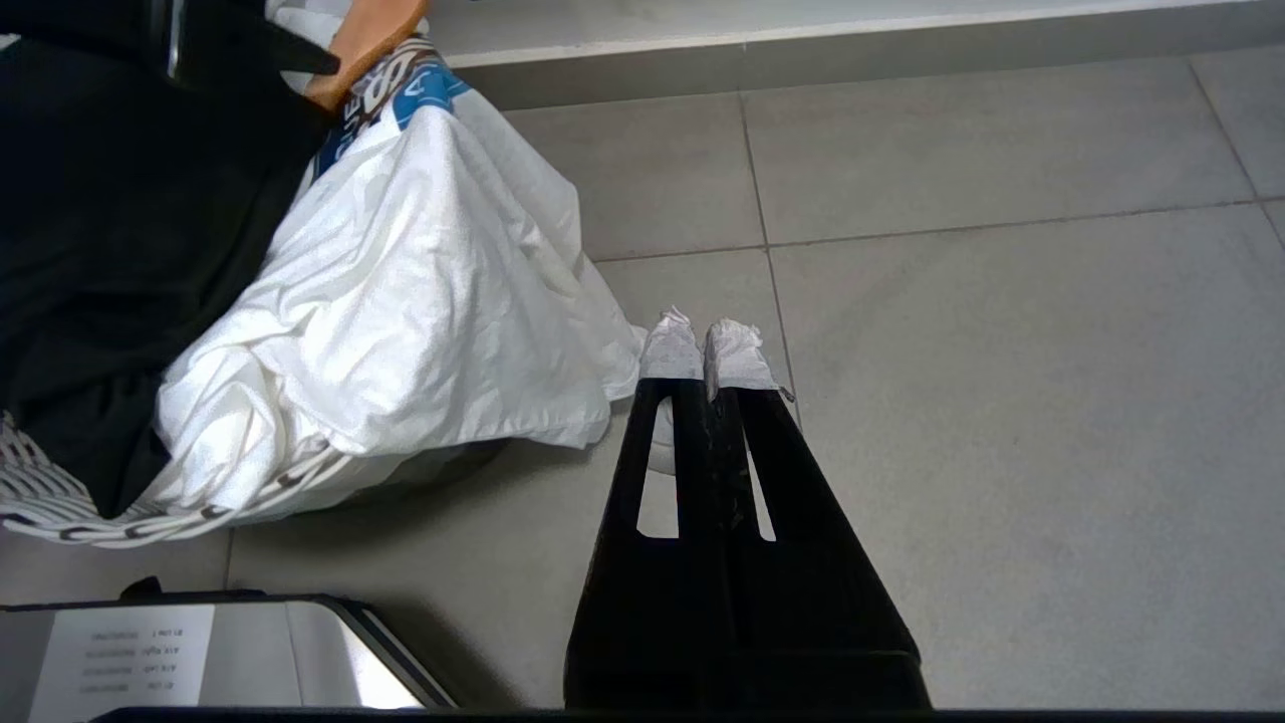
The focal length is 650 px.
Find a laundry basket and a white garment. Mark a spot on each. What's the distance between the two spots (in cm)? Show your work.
Laundry basket: at (46, 505), depth ≈ 38.2 cm
White garment: at (426, 332), depth ≈ 35.6 cm
Offset in the image plane ≈ 25.8 cm
Depth offset = 38.2 - 35.6 = 2.6 cm
Distance = √(offset in the image plane² + depth offset²) = √(25.8² + 2.6²) = 25.9 cm
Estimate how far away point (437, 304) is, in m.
0.354
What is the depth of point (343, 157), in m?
0.374
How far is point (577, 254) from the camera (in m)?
0.500
